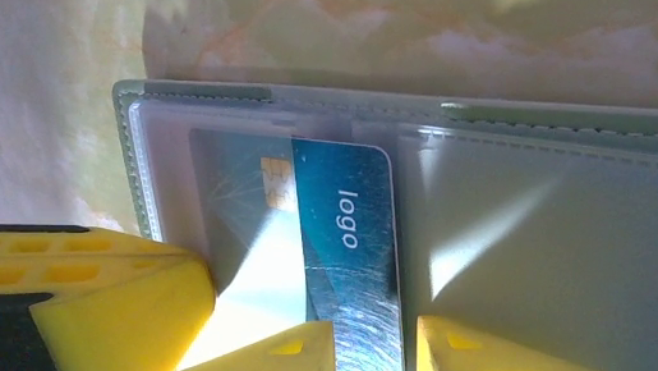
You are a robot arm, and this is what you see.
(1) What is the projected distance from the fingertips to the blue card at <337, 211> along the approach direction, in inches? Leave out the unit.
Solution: 0.5
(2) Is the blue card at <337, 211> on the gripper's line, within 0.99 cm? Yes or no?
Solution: No
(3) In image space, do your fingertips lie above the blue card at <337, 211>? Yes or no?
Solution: No
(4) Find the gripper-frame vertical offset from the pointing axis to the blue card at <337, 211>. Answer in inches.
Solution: 0.8 up
